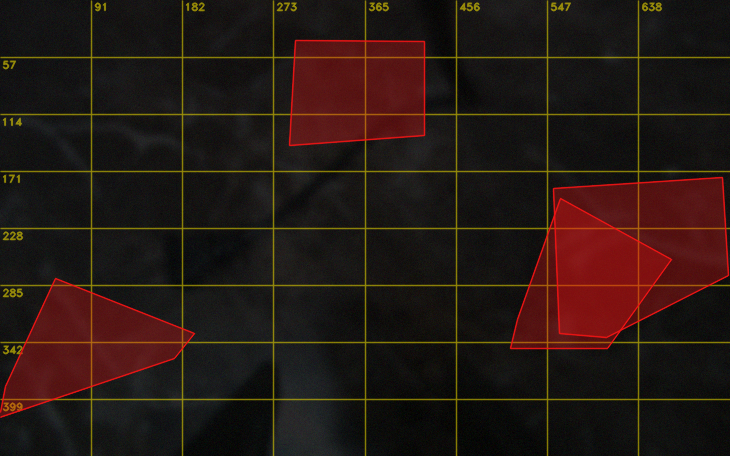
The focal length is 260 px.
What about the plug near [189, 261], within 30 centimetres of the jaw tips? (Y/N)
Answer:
Y
